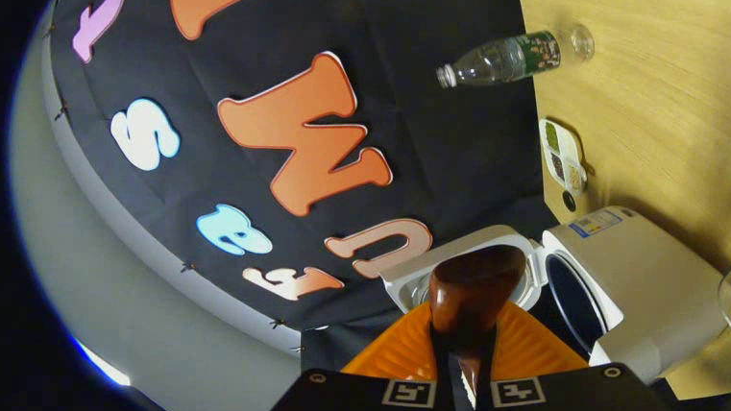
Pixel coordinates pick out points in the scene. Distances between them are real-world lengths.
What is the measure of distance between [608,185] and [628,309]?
13.00 inches

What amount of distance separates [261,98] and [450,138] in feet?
1.452

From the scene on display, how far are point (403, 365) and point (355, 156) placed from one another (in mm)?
647

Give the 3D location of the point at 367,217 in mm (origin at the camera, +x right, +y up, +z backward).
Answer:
(4, -38, -859)

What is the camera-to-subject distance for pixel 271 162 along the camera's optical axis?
0.712 meters

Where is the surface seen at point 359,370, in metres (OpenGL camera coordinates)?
(-0.007, -0.062, -0.090)

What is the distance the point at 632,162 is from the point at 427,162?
48.2cm

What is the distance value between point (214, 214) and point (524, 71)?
0.861 metres

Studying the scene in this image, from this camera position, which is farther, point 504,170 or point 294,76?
point 504,170

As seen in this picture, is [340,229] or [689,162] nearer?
[689,162]

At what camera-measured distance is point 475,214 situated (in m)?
0.888

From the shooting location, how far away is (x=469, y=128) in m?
0.664

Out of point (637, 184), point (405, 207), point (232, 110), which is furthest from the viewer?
point (405, 207)

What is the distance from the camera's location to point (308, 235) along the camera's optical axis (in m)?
0.902

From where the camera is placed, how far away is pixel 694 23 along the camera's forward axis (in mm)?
93

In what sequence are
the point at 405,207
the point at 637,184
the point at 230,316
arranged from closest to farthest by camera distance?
the point at 637,184
the point at 405,207
the point at 230,316

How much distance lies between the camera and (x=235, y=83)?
0.565 m

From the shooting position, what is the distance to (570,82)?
0.381 meters

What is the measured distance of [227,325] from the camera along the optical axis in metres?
1.348

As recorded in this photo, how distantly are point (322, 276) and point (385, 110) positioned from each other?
0.682 meters

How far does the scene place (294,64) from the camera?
21.44 inches

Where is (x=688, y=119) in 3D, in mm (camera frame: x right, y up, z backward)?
(311, 85, -164)

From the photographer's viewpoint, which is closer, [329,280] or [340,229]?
[340,229]
